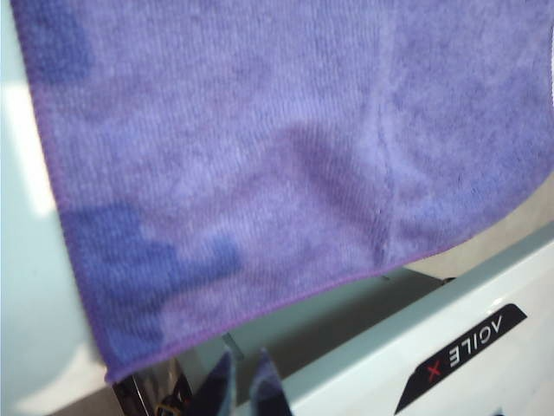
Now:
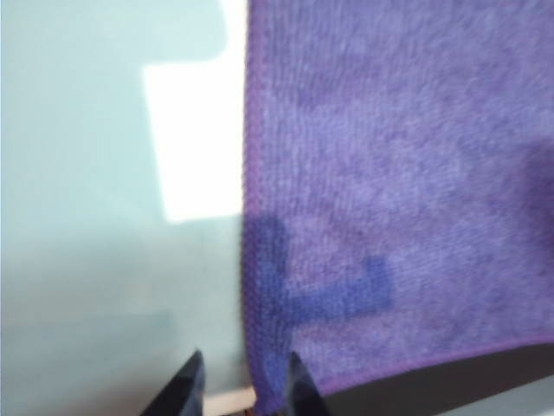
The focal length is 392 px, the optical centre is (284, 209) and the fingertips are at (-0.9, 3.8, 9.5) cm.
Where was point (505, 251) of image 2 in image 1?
[302, 213]
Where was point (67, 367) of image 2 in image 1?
out of view
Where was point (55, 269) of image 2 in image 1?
out of view
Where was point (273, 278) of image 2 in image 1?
[100, 268]
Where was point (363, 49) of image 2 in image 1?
[130, 71]
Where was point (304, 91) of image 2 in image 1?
[87, 110]
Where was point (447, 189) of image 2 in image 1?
[233, 171]
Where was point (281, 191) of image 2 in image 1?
[85, 193]
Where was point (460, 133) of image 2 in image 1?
[236, 126]
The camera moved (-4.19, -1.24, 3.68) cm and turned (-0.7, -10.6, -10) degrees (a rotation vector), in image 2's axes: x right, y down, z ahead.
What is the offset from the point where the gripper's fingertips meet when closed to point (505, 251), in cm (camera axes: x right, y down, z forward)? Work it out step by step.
In image 1: (302, 213)
Lens distortion: small
With the camera's turn undone = (302, 213) rotated by (0.7, 10.6, 10) degrees = (375, 218)
Shift in x = 375 − 505 = -130 px
Pixels from centre = 375 − 284 = 91 px
Depth = (focal length × move right − pixels from centre × move ahead) ÷ shift = (392 × (-4.19) − 91 × 3.68) ÷ (-130) = (-1642.48 − 334.88) ÷ (-130) = -1977.36 ÷ (-130) = 15.2 cm
Right of the camera = (x − centre x) × depth ÷ focal length = (505 − 284) × 15.2 ÷ 392 = 8.6 cm
Down from the camera = (y − centre y) × depth ÷ focal length = (251 − 209) × 15.2 ÷ 392 = 1.6 cm
Offset = (right, down, depth) − fingertips = (8.6, 1.6, 15.2) − (-0.9, 3.8, 9.5) = (9.5, -2.2, 5.7) cm
Is that point where the fingertips would close? no
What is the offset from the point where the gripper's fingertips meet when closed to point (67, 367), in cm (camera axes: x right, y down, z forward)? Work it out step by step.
In image 1: out of view, so can't triangulate
Estimated depth ≈ 11.7 cm
Right of the camera = (x − centre x) × depth ÷ focal length = (67 − 284) × 11.7 ÷ 392 = -6.5 cm
Down from the camera = (y − centre y) × depth ÷ focal length = (367 − 209) × 11.7 ÷ 392 = 4.7 cm
Offset = (right, down, depth) − fingertips = (-6.5, 4.7, 11.7) − (-0.9, 3.8, 9.5) = (-5.6, 0.9, 2.2) cm
Is that point where the fingertips would close? no
